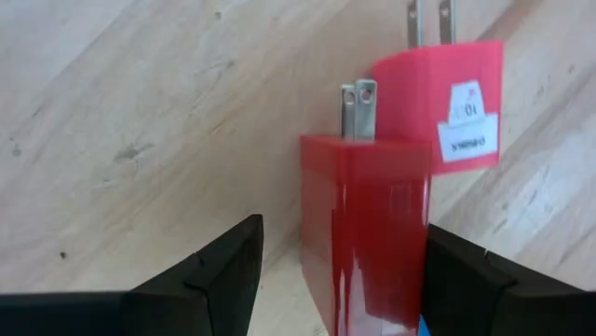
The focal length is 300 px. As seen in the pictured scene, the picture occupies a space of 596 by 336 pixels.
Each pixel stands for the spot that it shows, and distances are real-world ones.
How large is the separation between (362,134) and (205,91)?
57mm

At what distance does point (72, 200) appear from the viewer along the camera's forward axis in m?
0.10

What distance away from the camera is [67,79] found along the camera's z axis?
0.318ft

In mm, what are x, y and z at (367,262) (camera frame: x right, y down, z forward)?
(18, 24, 79)

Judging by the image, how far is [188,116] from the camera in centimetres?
10.7

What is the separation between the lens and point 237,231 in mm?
90

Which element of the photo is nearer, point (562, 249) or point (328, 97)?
point (328, 97)

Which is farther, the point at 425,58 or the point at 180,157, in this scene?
the point at 180,157

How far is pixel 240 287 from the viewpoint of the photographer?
78 mm

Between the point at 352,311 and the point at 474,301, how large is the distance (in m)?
0.03

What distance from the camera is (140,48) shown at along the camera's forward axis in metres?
0.10

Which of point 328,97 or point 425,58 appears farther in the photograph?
point 328,97

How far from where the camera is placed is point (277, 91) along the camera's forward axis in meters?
0.11

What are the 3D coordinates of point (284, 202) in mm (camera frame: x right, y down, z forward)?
(-6, 12, 121)

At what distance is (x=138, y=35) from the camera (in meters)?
0.10

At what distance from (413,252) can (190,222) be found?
0.261 ft

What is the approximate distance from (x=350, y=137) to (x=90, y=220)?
96 millimetres

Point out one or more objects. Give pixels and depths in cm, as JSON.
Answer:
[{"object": "red plug block", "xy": [367, 215], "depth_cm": 7.7}, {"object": "pink plug block", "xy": [447, 103], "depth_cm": 8.9}]
